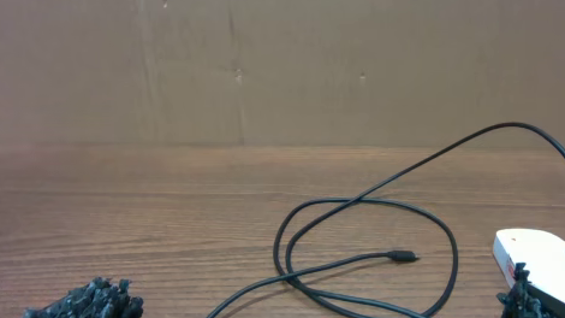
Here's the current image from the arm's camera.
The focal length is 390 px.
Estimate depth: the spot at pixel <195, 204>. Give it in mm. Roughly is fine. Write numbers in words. Four hundred ninety-nine millimetres
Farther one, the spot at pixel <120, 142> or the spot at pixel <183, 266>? The spot at pixel <120, 142>
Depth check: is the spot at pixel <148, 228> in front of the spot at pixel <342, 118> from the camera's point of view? Yep
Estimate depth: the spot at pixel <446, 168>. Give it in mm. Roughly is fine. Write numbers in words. Five hundred forty-eight millimetres
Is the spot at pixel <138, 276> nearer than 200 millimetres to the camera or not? Nope
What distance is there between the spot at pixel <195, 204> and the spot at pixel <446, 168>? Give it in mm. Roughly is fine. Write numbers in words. Three hundred fifty-two millimetres
